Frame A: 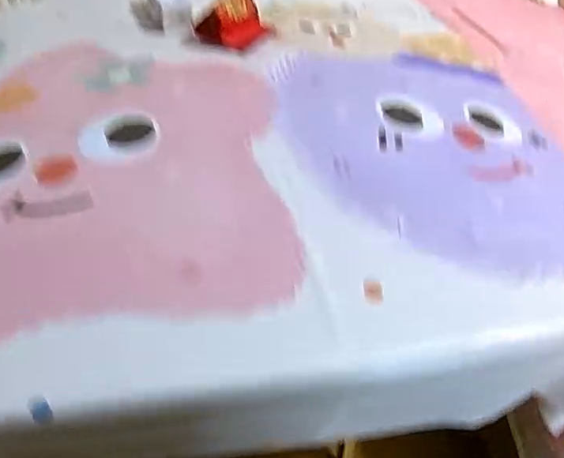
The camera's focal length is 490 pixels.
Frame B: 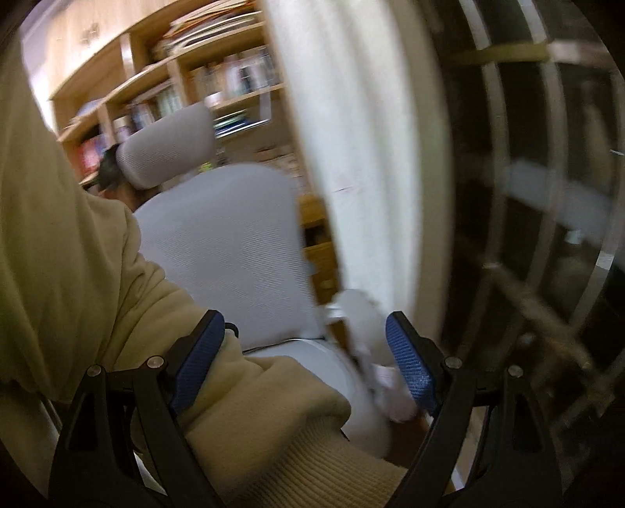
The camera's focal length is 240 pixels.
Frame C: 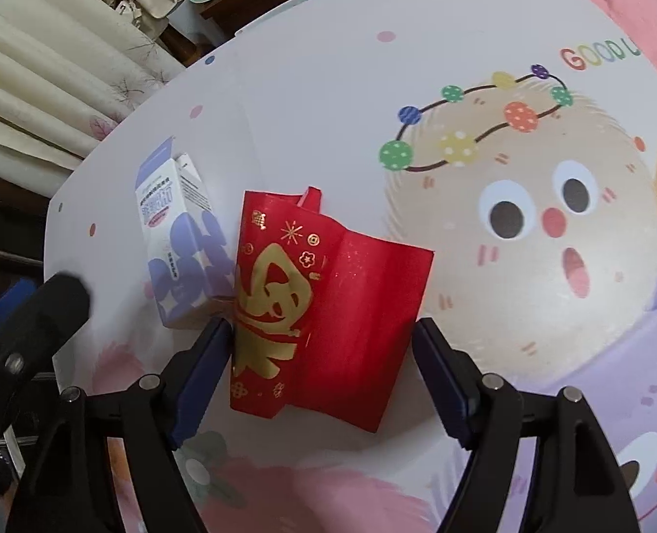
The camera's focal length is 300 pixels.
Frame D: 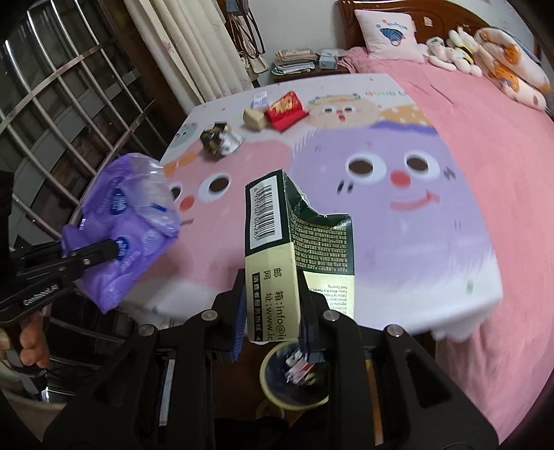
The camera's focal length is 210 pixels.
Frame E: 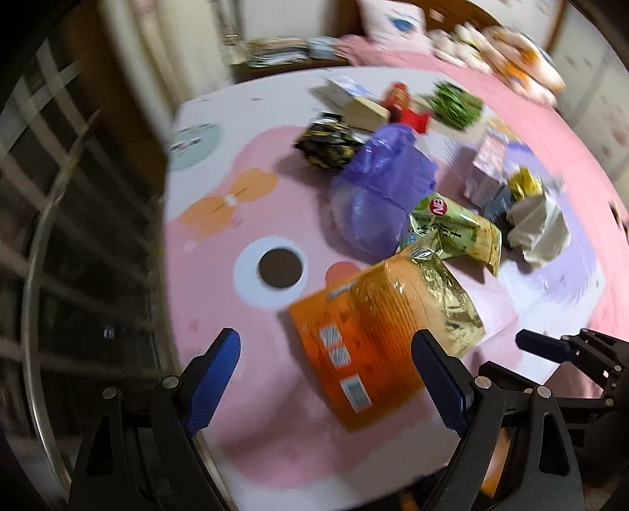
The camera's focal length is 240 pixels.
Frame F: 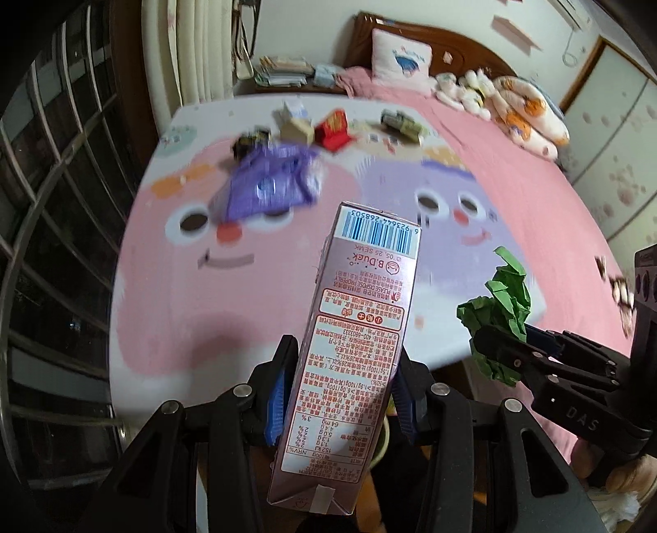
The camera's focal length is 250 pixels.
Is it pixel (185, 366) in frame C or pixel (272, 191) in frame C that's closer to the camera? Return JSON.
{"value": "pixel (185, 366) in frame C"}
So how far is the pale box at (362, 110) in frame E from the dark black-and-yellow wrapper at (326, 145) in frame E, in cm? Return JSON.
{"value_cm": 11.7}
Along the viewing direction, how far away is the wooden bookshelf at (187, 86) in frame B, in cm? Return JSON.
{"value_cm": 73.6}
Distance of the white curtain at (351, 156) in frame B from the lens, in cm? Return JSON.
{"value_cm": 32.2}
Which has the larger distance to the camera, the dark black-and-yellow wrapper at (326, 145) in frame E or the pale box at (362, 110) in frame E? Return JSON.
{"value": "pale box"}
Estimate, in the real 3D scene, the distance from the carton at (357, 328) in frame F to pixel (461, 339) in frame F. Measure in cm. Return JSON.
{"value_cm": 24.9}
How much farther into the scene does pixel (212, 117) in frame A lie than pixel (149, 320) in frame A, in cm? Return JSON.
{"value_cm": 14.1}
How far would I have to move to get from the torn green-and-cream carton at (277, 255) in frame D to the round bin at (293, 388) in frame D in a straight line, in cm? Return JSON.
{"value_cm": 74.1}
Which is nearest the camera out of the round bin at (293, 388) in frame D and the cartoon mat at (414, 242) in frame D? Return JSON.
{"value": "cartoon mat"}
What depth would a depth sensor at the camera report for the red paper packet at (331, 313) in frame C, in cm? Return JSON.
{"value_cm": 12.4}
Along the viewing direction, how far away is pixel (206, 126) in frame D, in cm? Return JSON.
{"value_cm": 57.0}
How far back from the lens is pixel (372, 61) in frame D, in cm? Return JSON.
{"value_cm": 87.4}
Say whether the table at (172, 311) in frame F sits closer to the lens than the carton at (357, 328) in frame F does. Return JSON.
{"value": false}
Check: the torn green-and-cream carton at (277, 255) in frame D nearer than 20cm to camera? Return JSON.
{"value": true}
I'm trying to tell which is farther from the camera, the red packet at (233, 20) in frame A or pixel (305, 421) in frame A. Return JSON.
{"value": "red packet at (233, 20) in frame A"}
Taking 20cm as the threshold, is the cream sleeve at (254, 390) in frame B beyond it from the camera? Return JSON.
{"value": false}
